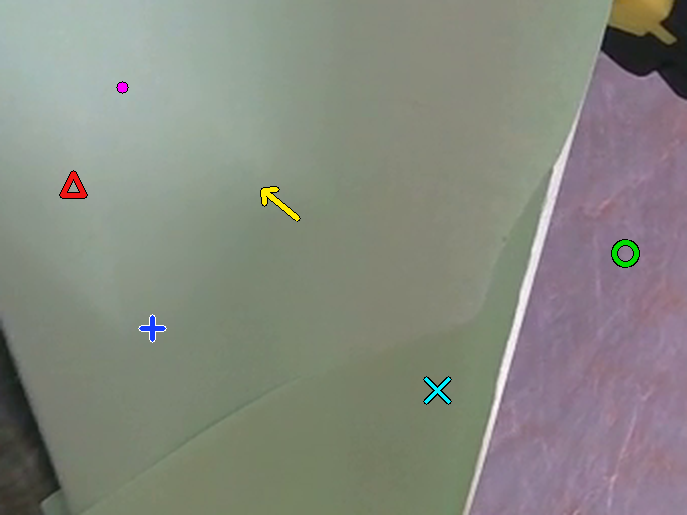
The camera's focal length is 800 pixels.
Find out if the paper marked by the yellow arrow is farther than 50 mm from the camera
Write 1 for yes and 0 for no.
1
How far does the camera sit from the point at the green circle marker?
around 247 mm
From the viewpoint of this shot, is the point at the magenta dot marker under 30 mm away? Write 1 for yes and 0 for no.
0
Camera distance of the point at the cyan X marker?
around 97 mm
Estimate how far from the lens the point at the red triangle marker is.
around 78 mm
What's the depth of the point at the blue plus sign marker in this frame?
around 85 mm
